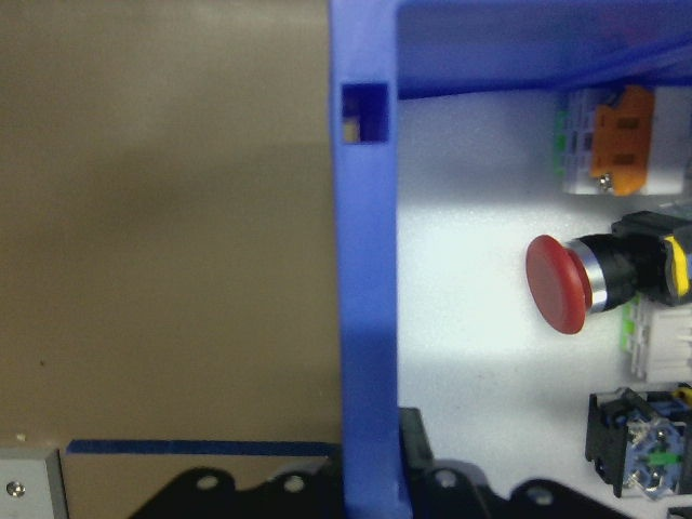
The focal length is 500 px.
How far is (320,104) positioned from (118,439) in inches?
9.03

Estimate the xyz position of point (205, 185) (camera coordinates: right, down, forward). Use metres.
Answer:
(-0.077, -0.039, 0.267)

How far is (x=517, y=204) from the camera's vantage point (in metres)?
0.213

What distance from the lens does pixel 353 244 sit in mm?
87

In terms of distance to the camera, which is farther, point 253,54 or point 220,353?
point 220,353

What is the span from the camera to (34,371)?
0.289m

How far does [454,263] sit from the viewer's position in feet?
0.717

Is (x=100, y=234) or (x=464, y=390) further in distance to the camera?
(x=100, y=234)

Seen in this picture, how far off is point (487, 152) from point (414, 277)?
6.1 centimetres

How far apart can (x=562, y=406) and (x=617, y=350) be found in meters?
0.035

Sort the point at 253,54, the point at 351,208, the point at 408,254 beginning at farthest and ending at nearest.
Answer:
1. the point at 253,54
2. the point at 408,254
3. the point at 351,208

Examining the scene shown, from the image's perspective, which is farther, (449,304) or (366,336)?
(449,304)

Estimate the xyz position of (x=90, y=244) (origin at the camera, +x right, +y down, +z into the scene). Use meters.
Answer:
(-0.142, -0.008, 0.272)

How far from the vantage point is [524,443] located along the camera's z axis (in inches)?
9.26

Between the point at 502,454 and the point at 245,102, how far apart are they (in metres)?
0.215

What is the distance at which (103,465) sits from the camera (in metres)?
0.303

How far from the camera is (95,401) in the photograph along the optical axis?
0.294 metres

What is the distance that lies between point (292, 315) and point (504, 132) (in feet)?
0.495

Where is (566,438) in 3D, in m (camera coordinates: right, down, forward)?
(0.102, 0.085, 0.235)

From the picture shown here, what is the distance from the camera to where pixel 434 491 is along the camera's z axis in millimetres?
110

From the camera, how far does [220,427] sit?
300 mm

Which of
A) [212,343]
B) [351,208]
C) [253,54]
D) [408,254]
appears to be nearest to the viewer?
[351,208]

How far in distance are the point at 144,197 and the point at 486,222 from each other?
0.177m
